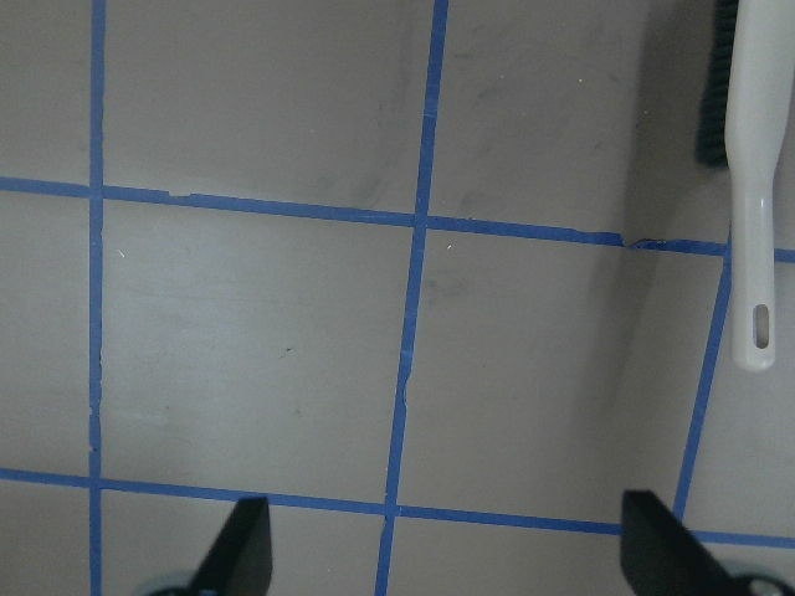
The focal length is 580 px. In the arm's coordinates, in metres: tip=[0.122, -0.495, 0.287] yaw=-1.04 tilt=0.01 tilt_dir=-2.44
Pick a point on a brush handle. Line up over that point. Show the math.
Brush handle: pixel (763, 56)
Spot straight below the gripper: (417, 330)
Error right in the image ≈ 0.217 m
Error up in the image ≈ 0.180 m
Image right, in the arm's axes = (cos(yaw), sin(yaw)) = (cos(-1.04), sin(-1.04)) = (0.506, -0.862)
Image up, in the arm's axes = (-sin(yaw), cos(yaw)) = (0.862, 0.506)
Move = error right · image right + error up · image up = 0.217 · (0.506, -0.862) + 0.180 · (0.862, 0.506) = (0.265, -0.096) m
Target = tip + move = (0.122, -0.495) + (0.265, -0.096) = (0.387, -0.591) m
Length of the move = √(0.265² + (-0.096)²) = 0.282 m
Lined up before moving (within 0.02 m)? 0.282 ≥ 0.02, so no
